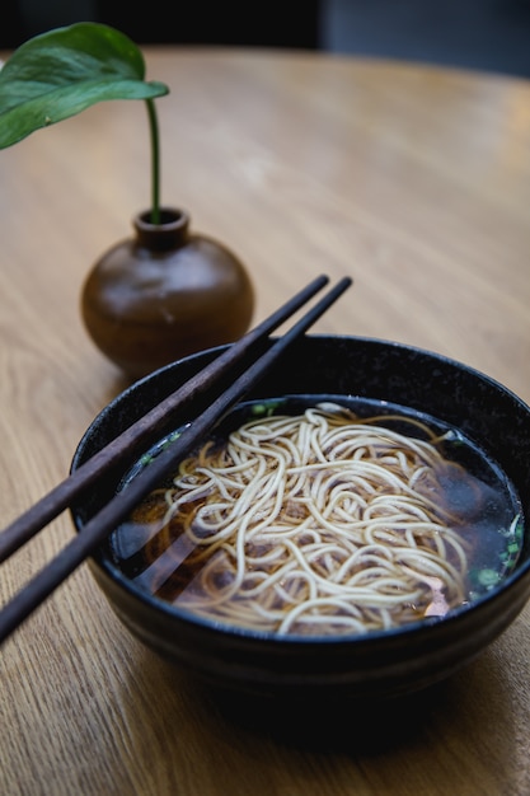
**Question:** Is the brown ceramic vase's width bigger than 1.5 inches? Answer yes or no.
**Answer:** Yes.

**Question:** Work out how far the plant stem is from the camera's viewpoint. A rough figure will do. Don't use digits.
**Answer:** Twenty-four inches.

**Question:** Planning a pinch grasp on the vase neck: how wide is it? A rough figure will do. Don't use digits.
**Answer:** One inch.

